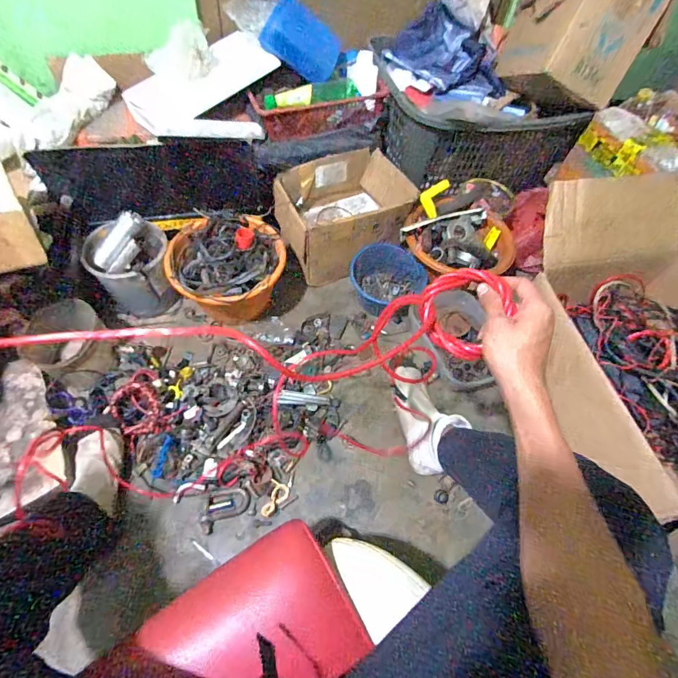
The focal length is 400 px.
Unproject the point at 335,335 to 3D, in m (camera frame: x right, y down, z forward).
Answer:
(-0.009, -0.009, 0.984)

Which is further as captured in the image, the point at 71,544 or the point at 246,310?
the point at 246,310

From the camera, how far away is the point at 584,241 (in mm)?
881

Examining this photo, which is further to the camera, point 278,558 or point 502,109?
point 502,109

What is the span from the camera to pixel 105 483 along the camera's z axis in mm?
713

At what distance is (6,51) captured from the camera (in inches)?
34.80

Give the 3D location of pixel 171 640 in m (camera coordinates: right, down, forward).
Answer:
(-0.195, 0.351, 0.475)

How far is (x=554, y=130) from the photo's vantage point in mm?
1005

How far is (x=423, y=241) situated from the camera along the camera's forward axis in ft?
3.12

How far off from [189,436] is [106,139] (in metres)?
0.72

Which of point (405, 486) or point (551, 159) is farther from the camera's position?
point (551, 159)

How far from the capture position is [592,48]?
2.879ft

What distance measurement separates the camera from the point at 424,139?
1.00 m

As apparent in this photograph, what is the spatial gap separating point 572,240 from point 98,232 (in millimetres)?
1015

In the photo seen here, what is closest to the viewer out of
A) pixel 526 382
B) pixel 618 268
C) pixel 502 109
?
pixel 526 382

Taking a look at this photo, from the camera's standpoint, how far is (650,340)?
0.79m

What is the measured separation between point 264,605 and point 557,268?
0.83m

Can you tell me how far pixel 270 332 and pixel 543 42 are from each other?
92.5 centimetres

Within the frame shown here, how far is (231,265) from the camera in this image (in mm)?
866

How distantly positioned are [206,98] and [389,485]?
3.024 feet

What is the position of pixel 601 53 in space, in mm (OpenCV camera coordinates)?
(574, -627, 885)

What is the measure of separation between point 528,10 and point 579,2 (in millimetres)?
158

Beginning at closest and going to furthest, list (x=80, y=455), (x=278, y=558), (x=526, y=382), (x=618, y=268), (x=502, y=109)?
1. (x=526, y=382)
2. (x=278, y=558)
3. (x=80, y=455)
4. (x=618, y=268)
5. (x=502, y=109)
